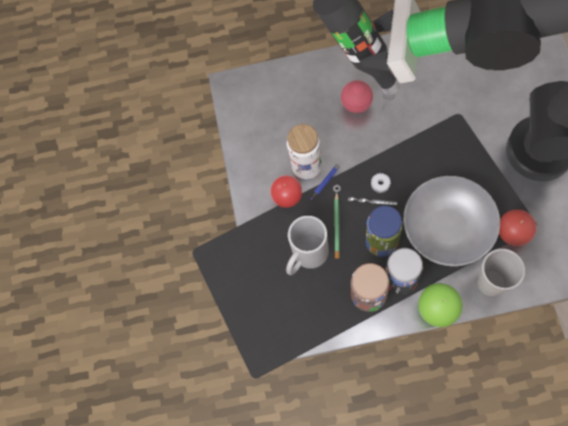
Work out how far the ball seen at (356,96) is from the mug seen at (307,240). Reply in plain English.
roughly 31 cm
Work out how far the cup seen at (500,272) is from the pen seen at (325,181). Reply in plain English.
roughly 38 cm
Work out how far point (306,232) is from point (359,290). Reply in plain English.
roughly 19 cm
